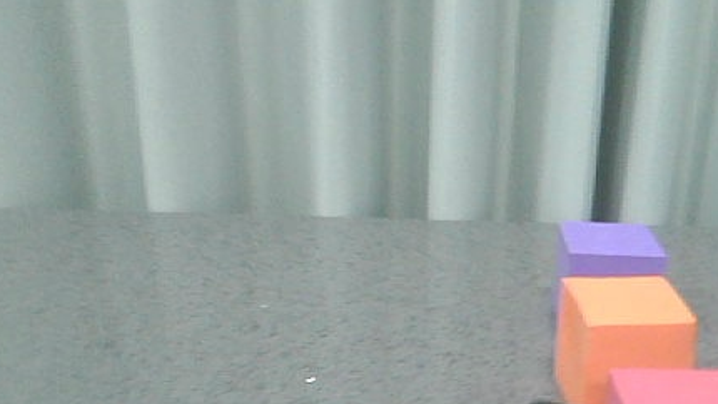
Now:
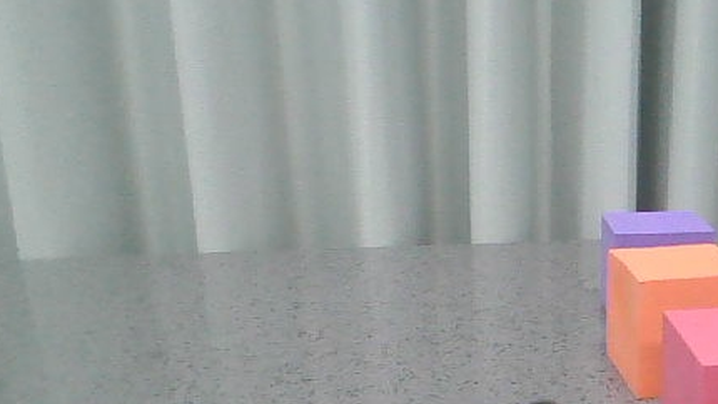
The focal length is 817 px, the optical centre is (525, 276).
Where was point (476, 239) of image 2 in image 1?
[433, 214]
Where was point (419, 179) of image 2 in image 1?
[379, 151]
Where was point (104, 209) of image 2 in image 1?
[50, 160]
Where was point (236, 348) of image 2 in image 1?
[188, 341]
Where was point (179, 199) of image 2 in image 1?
[129, 155]
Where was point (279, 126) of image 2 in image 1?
[237, 87]
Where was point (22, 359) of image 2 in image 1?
out of view
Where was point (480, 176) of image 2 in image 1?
[441, 153]
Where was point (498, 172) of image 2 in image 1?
[459, 152]
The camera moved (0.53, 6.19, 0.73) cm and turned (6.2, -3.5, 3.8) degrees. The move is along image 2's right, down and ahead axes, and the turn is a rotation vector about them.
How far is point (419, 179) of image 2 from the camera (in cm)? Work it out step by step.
Match in image 1: (379, 151)
Lens distortion: small
Without the rotation = (379, 151) rotated by (-6.2, 3.5, -3.8) degrees = (426, 249)
Disparity in y = 249 - 179 = 70 px
Pixels from centre = 249 - 276 = -27 px
Depth = (focal length * move down - pixels from centre * move ahead) / disparity = (817 * 6.19 - (-27) * 0.73) / 70 = (5057.23 - (-19.71)) / 70 = 5076.94 / 70 = 72.5 cm
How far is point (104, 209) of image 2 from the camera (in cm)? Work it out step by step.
Match in image 1: (50, 160)
Lens distortion: small
Without the rotation = (50, 160) rotated by (-6.2, 3.5, -3.8) degrees = (114, 280)
Disparity in y = 280 - 209 = 71 px
Pixels from centre = 280 - 276 = 4 px
Depth = (focal length * move down - pixels from centre * move ahead) / disparity = (817 * 6.19 - 4 * 0.73) / 71 = (5057.23 - 2.92) / 71 = 5054.31 / 71 = 71.2 cm
